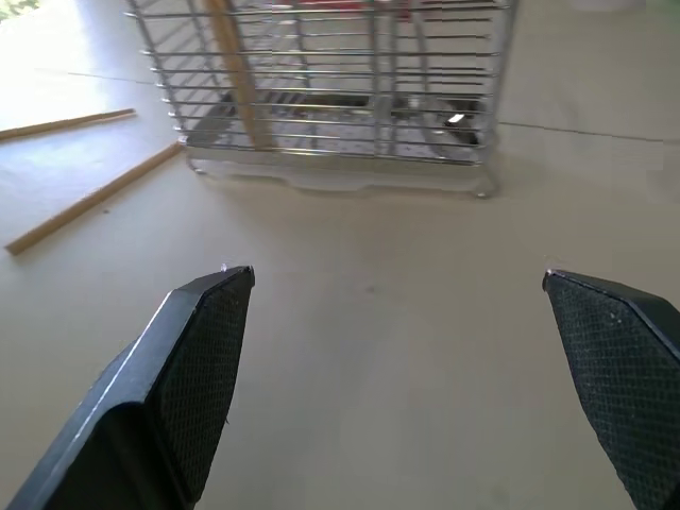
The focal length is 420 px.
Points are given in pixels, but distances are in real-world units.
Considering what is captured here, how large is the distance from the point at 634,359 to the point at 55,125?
1.536ft

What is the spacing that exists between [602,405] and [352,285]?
148 mm

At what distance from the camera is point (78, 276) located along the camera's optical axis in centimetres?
25.2

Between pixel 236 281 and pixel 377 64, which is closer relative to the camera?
pixel 236 281

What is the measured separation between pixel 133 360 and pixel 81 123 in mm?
416

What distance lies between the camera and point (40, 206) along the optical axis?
1.004ft

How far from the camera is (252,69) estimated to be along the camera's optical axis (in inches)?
11.18

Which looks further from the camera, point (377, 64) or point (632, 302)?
point (377, 64)

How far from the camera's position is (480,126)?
28.5 centimetres

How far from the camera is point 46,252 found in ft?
0.888

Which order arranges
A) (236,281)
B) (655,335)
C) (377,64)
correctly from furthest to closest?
(377,64) > (236,281) > (655,335)

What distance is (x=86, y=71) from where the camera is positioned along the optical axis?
0.485 m

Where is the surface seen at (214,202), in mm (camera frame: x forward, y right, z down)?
(289, -83, -36)

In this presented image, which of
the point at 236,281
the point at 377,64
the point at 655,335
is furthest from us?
the point at 377,64

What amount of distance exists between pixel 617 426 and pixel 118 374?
0.084 meters

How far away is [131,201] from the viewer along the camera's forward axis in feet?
0.985

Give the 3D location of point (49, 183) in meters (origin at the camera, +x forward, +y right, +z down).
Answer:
(0.327, -0.226, -0.057)

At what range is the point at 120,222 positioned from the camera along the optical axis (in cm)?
28.5

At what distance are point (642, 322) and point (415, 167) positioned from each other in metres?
0.202

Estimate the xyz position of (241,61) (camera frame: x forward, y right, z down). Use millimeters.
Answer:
(274, -61, -128)

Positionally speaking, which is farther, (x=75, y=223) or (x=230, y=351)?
(x=75, y=223)

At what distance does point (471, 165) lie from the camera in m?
0.255

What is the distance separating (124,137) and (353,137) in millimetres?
208
